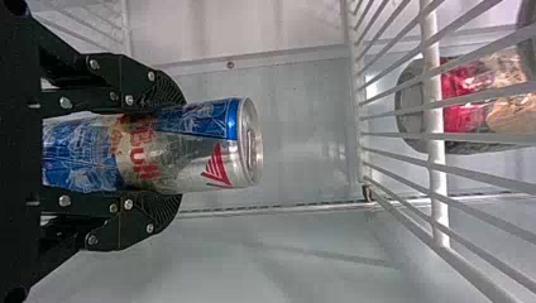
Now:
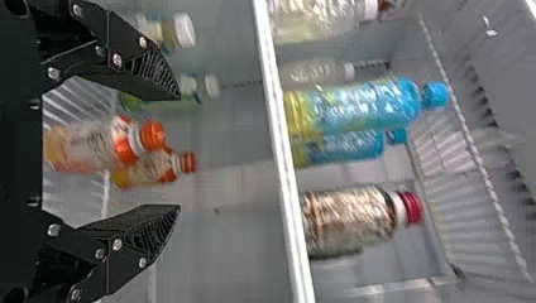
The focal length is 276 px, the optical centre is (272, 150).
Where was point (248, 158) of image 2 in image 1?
out of view
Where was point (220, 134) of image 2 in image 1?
out of view
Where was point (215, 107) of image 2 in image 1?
out of view
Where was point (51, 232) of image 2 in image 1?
on the gripper
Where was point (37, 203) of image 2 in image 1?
on the gripper
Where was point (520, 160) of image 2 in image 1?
out of view
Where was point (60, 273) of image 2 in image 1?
on the gripper
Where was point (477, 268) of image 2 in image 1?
out of view
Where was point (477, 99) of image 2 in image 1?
out of view
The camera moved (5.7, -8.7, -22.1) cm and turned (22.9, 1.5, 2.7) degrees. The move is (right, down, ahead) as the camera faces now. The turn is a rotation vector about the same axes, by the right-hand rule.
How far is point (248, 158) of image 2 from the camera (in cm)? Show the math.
Match in image 1: out of view, so can't triangulate
Estimated depth ≈ 61.8 cm
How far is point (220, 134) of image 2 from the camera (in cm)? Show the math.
Match in image 1: out of view, so can't triangulate
Estimated depth ≈ 64.7 cm
